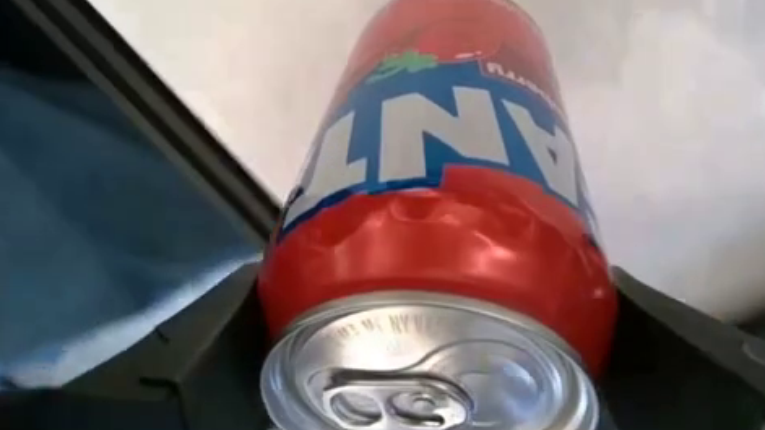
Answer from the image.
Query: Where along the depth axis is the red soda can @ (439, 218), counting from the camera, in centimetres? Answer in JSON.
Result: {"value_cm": 7.8}
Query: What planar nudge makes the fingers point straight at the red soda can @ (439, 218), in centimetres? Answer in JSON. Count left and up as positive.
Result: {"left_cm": 0.4, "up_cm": 2.5}
